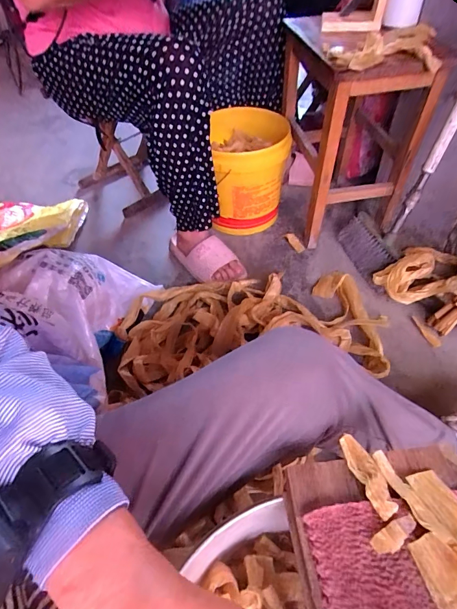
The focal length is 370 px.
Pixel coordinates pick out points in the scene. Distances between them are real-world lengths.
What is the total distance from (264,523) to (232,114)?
3.158 ft

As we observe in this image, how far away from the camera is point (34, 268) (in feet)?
2.145

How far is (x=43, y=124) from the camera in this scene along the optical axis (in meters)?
1.513

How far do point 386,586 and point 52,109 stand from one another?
177.3 cm

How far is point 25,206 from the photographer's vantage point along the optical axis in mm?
1073

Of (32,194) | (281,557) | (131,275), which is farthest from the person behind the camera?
(32,194)

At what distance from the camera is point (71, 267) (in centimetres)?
67.0

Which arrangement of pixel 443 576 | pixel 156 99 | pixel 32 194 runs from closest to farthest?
pixel 443 576 < pixel 156 99 < pixel 32 194

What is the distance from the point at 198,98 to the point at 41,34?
373 mm

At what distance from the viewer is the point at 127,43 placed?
0.675 m

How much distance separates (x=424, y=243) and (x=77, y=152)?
1322mm

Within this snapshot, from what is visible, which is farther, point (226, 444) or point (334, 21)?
point (334, 21)

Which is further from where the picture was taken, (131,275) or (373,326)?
(131,275)

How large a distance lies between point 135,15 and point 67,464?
2.919 ft

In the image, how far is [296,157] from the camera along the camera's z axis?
3.813 feet

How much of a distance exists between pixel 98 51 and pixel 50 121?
962 mm

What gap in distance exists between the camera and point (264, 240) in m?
1.028

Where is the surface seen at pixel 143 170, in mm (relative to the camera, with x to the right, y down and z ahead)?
(-288, -454, 1254)

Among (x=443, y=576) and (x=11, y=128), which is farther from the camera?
(x=11, y=128)

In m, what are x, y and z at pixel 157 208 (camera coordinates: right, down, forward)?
(-0.203, -0.275, 1.060)

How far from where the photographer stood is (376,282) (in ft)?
2.807

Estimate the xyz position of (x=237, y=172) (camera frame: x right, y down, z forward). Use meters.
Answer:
(0.021, -0.314, 0.884)

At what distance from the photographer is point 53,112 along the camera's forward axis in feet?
4.885
